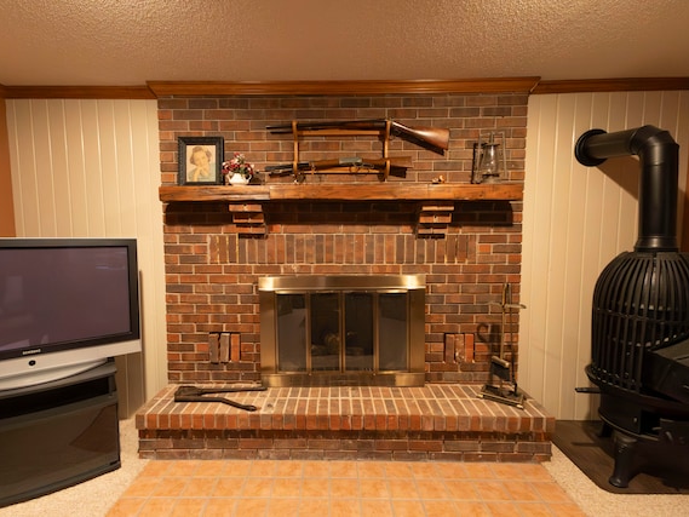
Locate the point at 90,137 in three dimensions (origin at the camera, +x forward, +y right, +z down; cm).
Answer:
(242, -166, -79)

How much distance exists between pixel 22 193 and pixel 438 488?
10.1ft

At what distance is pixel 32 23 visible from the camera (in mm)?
1647

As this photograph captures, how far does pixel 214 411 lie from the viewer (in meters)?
2.13

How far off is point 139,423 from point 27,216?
1593mm

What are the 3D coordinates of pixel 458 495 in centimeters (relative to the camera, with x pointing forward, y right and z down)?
(189, 55, 116)

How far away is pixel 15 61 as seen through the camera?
200cm

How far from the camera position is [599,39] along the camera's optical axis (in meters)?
1.91

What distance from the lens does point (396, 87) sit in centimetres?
239

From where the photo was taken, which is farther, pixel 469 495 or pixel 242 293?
pixel 242 293

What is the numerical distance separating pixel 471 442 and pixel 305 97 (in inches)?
89.6

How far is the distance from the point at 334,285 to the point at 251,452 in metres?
1.08

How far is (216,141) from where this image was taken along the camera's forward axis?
2404 millimetres

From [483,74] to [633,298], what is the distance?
146cm

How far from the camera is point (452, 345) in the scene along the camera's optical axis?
99.4 inches

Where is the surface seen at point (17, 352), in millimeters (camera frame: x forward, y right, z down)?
(1789, -1593, 460)

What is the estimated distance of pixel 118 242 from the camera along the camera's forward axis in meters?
2.05

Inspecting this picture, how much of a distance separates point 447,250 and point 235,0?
1780mm

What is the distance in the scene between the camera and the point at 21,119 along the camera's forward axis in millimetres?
2386

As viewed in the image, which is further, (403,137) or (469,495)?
(403,137)

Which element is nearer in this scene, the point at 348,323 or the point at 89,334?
the point at 89,334
